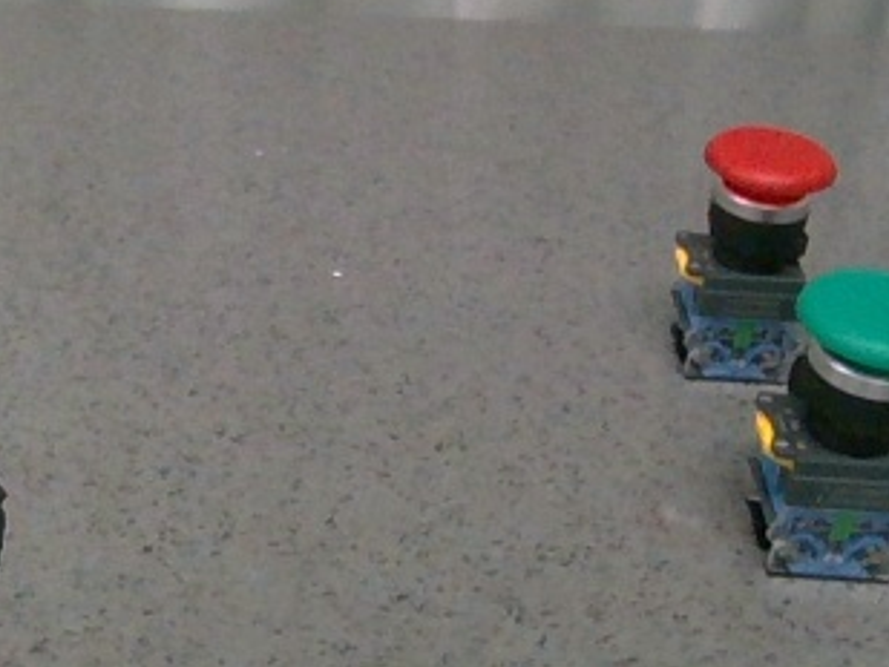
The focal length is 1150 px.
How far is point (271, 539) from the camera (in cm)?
30.5
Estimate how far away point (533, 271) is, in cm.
43.1
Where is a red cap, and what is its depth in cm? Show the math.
Pixel: (772, 168)
Edges: (712, 166), (835, 166)
Span in the image = 835 − 712 = 123 px
Real span ≈ 3.7 cm
Depth = focal length × real span / span in the image = 1150 × 3.7 / 123 = 34.6 cm
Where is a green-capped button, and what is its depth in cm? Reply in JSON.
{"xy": [881, 320], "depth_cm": 26.4}
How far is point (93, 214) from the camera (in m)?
0.462
